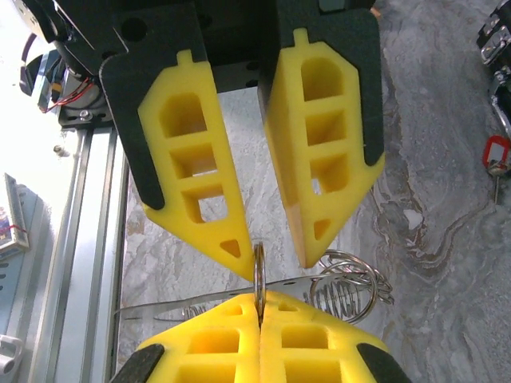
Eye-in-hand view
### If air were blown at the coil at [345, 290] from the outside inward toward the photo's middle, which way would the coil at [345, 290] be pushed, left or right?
left

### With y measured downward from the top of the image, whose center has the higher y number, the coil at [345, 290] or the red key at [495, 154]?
the coil

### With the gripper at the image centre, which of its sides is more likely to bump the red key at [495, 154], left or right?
right

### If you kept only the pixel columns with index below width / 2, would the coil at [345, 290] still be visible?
no

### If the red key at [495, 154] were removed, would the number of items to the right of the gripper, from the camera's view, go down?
yes

